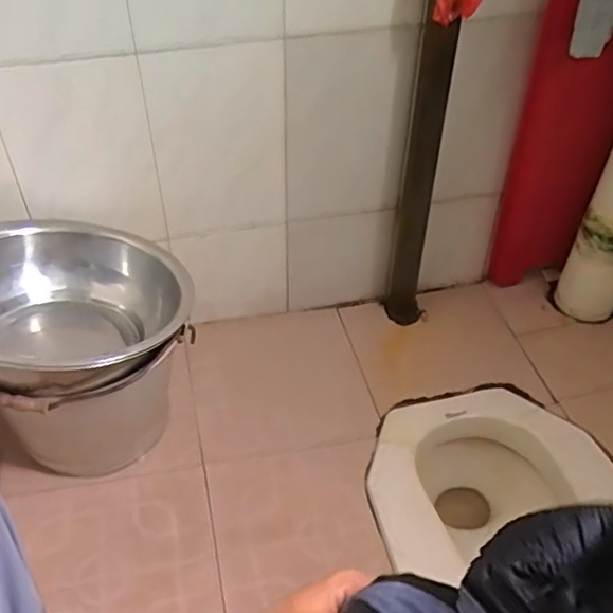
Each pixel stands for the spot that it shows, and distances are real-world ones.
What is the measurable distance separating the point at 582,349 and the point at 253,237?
24.36 inches

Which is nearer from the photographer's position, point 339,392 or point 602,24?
point 602,24

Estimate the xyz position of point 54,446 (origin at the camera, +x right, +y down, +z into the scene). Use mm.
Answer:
(-358, 198, 834)

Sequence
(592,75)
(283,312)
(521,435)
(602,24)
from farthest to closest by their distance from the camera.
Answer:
(283,312) > (521,435) > (592,75) > (602,24)

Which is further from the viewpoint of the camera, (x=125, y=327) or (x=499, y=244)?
(x=499, y=244)

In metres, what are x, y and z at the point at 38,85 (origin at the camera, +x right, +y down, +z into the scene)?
(-0.355, -0.293, 0.793)

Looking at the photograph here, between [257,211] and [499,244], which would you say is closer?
[257,211]

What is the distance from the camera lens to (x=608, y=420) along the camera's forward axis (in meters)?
1.012

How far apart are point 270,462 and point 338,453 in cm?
10.8

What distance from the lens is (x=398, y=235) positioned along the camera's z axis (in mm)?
1081

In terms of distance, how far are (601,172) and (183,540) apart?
0.883 metres

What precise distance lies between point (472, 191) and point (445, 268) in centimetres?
17.8

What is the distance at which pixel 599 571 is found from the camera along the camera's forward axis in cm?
29.2

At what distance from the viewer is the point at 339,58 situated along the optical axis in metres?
0.865

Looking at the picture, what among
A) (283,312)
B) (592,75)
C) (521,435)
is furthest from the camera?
(283,312)

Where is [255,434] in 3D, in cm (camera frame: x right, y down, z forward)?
(-8.2, 20.6, 95.7)

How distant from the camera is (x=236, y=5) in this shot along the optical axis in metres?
0.781

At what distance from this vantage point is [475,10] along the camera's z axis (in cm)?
81.4

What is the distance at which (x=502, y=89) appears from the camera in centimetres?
95.2

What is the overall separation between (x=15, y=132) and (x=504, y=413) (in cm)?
87.3

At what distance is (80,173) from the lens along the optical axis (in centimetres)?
93.5

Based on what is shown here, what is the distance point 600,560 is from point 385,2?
0.747 metres

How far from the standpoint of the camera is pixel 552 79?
912 millimetres
